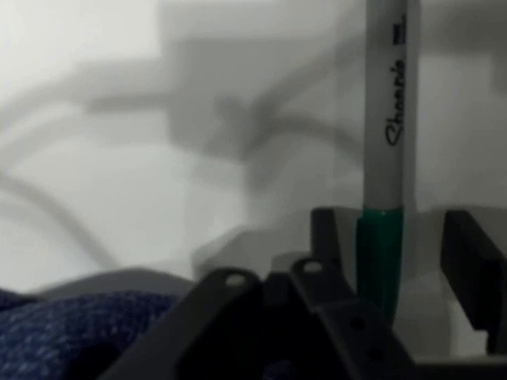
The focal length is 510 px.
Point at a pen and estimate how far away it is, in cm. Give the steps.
Location: (380, 222)
Edge pixels: (364, 125), (403, 127)
Apparent span = √((403 - 364)² + (127 - 125)²) = 39 px
True span ≈ 1.1 cm
Depth = focal length × true span / apparent span = 510 × 1.1 / 39 = 14.4 cm
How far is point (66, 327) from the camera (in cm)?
14.3
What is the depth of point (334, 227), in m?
0.153
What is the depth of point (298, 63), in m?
0.147
